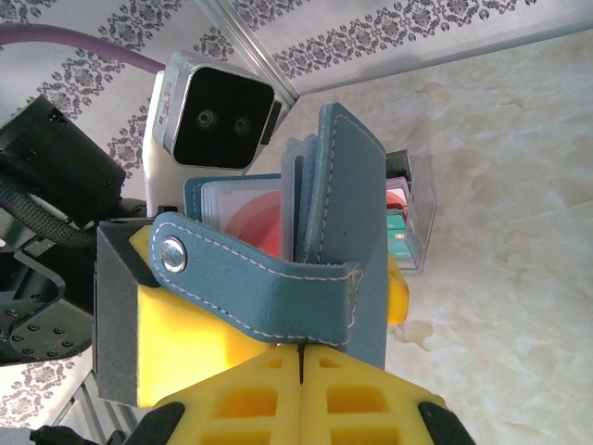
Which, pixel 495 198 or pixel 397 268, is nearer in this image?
pixel 397 268

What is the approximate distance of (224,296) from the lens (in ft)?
0.29

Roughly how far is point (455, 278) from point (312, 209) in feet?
1.01

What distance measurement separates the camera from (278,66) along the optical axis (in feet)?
2.79

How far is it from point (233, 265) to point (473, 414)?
11.21 inches

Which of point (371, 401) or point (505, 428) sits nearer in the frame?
point (371, 401)

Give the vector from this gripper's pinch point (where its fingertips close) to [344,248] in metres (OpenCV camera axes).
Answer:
(0.013, -0.029, 0.010)

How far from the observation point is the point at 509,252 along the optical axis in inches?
13.38

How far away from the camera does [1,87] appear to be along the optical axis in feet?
1.89

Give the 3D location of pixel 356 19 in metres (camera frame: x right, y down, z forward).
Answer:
(0.105, -0.365, 0.637)

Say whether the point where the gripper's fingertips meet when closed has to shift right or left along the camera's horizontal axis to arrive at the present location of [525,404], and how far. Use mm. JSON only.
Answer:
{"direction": "right", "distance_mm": 169}

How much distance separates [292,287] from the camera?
0.08m

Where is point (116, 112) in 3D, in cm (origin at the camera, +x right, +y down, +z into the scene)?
(-34.2, -21.6, 68.7)

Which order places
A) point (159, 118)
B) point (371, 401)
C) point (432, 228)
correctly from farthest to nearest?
point (432, 228) → point (159, 118) → point (371, 401)

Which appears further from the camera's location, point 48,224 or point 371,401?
point 48,224

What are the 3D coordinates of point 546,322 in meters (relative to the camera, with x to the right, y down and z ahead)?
(0.200, 0.077, 0.289)

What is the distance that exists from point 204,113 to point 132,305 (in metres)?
0.09

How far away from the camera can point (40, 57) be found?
0.60m

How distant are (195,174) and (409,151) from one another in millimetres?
410

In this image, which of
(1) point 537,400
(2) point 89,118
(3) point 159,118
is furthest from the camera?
(2) point 89,118

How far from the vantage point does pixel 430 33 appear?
23.02 inches

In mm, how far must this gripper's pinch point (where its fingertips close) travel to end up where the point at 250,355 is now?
13

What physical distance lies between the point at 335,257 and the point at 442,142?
0.44 m

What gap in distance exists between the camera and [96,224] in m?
0.20

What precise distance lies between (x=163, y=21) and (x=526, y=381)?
0.82 m

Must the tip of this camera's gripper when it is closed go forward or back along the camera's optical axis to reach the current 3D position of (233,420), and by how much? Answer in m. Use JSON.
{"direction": "back", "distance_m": 0.035}

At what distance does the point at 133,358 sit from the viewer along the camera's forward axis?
100 millimetres
